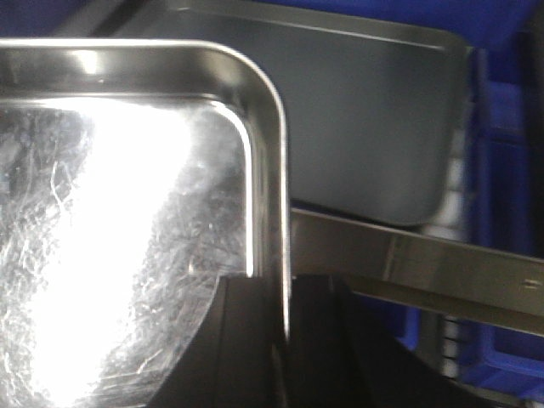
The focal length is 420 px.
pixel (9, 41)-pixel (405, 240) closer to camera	pixel (9, 41)
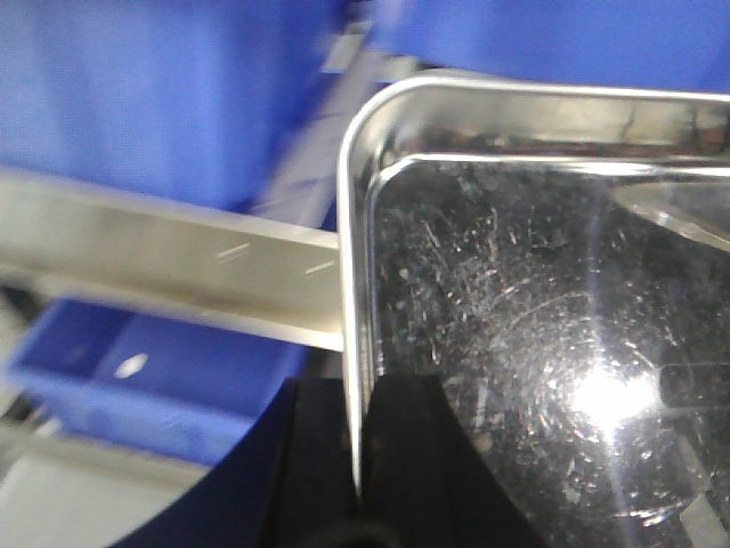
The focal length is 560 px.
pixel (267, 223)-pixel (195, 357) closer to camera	pixel (267, 223)
